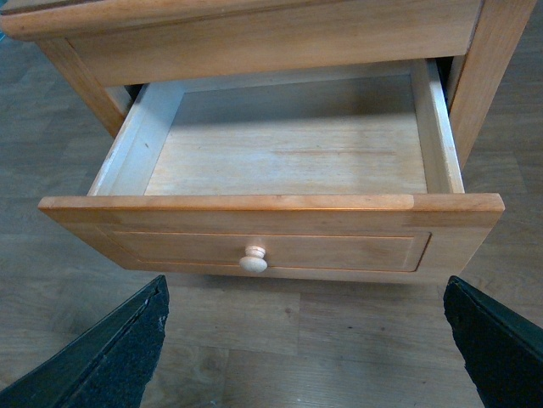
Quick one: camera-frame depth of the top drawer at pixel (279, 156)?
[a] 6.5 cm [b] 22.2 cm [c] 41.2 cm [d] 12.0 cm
c
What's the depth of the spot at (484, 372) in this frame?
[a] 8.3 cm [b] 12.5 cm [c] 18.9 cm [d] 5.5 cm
a
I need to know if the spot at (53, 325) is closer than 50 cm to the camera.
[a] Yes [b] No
b
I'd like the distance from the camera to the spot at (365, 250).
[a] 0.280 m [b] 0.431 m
a
